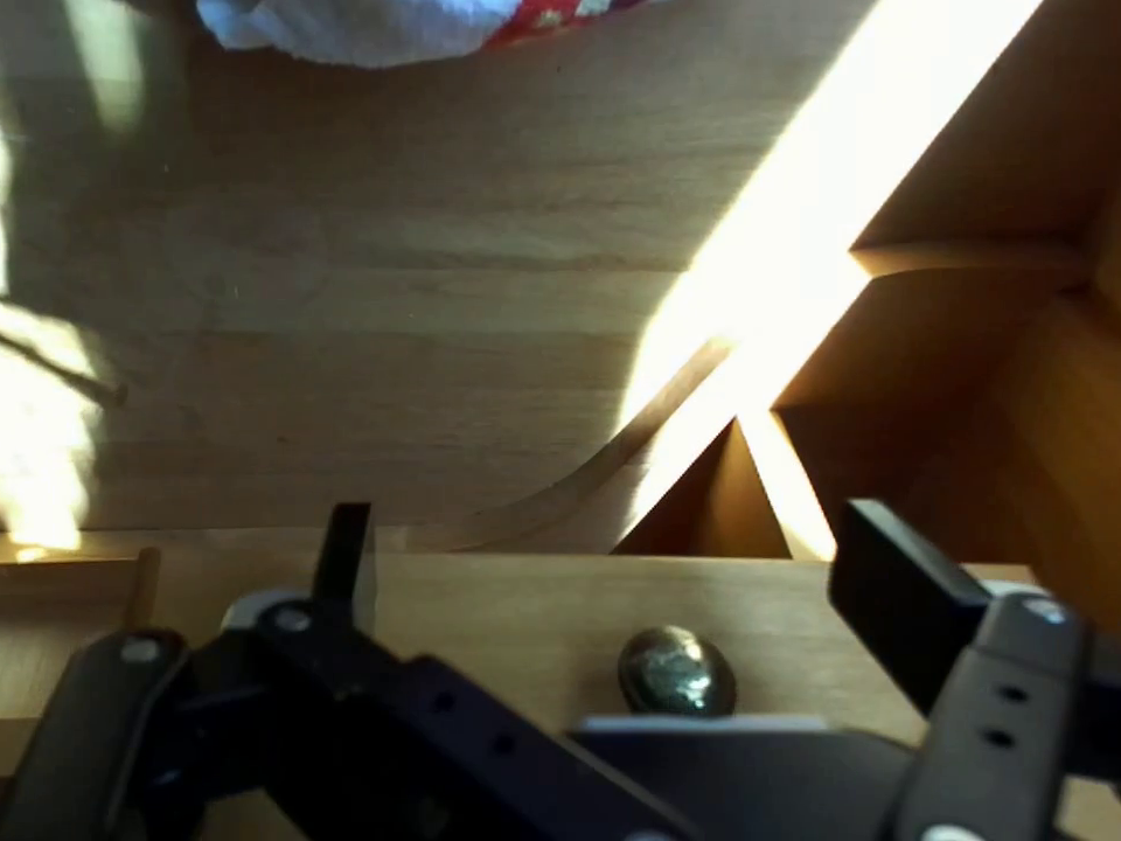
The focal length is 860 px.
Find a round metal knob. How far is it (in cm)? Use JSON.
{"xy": [675, 675], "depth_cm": 15.4}
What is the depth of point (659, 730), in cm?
9.7
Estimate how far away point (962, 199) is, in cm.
30.4
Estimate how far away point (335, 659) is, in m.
0.105
